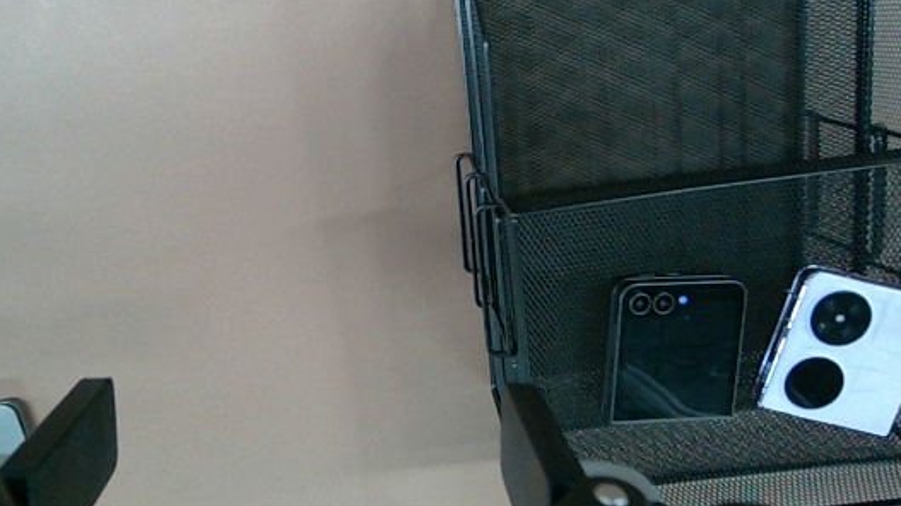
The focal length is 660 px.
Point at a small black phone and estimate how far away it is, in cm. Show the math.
Location: (677, 347)
Edges: (611, 349), (741, 349)
Size in the image = 741 - 611 = 130 px
Real size ≈ 7.3 cm
Depth = focal length · real size / size in the image = 660 · 7.3 / 130 = 37.1 cm
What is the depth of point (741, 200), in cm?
48.3
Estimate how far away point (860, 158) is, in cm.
34.0
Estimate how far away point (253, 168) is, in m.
0.488
